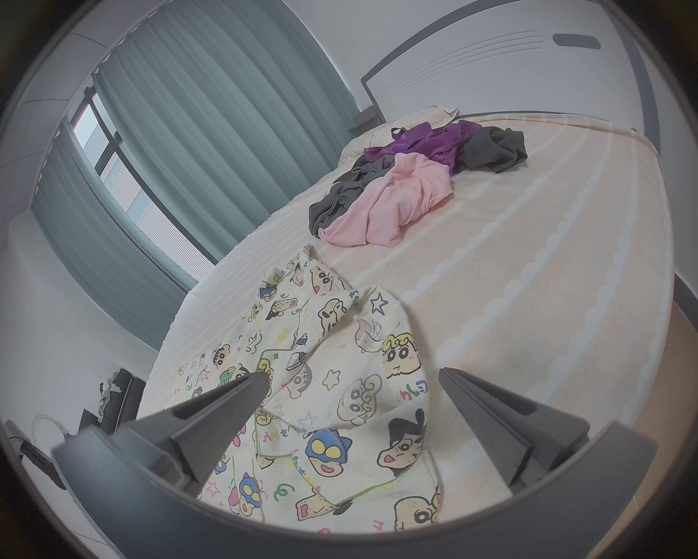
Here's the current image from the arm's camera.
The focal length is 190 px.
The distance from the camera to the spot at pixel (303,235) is 0.519 meters.
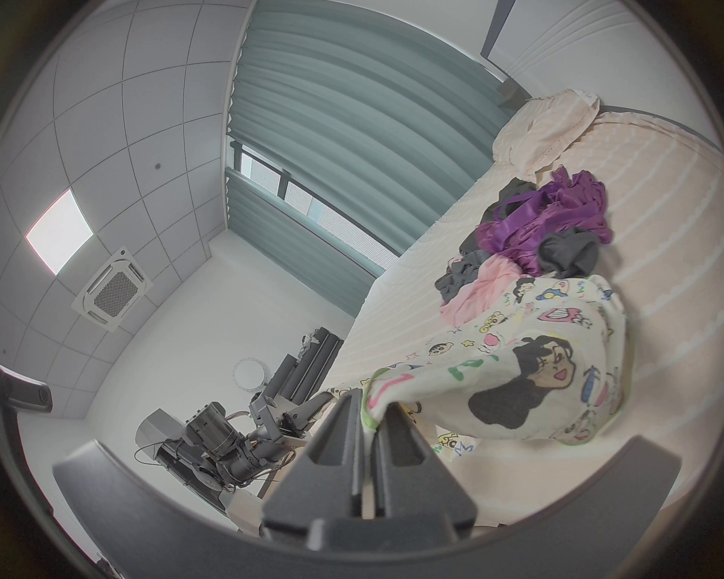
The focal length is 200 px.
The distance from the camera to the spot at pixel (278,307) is 3.103 meters.
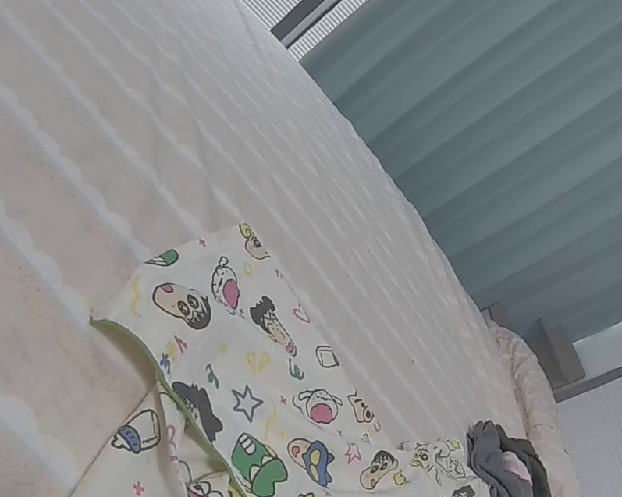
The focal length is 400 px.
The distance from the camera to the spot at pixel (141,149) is 0.357 meters.
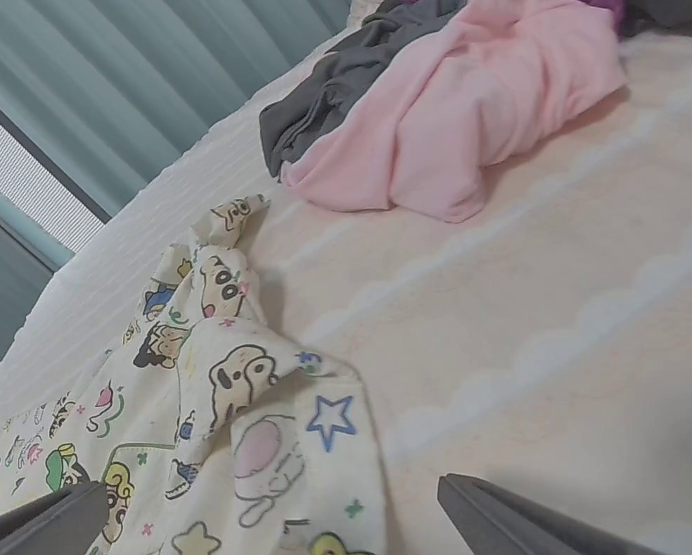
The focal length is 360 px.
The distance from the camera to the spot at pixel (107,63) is 1.110 meters.
